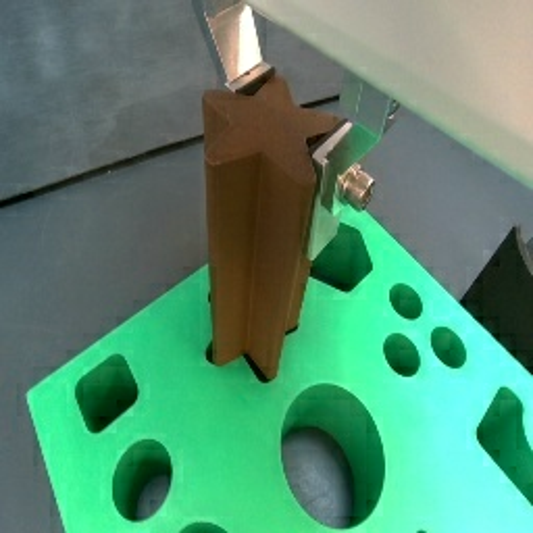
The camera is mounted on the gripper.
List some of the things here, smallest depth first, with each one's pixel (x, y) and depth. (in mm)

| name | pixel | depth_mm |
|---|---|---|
| green board with holes | [432, 419] | 174 |
| black plastic part | [500, 298] | 240 |

